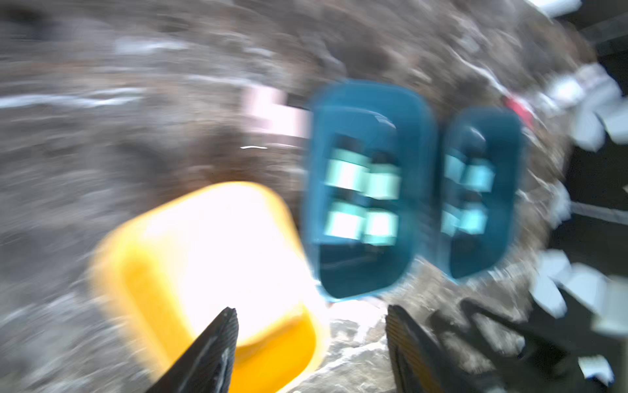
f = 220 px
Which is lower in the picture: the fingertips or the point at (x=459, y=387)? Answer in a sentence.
The point at (x=459, y=387) is lower in the picture.
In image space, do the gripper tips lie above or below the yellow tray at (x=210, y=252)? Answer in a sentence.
The gripper tips appear below the yellow tray at (x=210, y=252) in the image.
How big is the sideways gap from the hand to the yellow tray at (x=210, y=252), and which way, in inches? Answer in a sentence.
The lateral offset of the yellow tray at (x=210, y=252) from the gripper fingertips is 4.8 in left.
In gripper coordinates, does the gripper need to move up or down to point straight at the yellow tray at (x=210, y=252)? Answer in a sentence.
In the gripper frame, pointing straight at the yellow tray at (x=210, y=252) requires the gripper to move down.
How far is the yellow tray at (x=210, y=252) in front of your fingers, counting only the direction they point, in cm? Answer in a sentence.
Measured along the approach axis, the fingertips are short of the yellow tray at (x=210, y=252) by 15.0 cm.
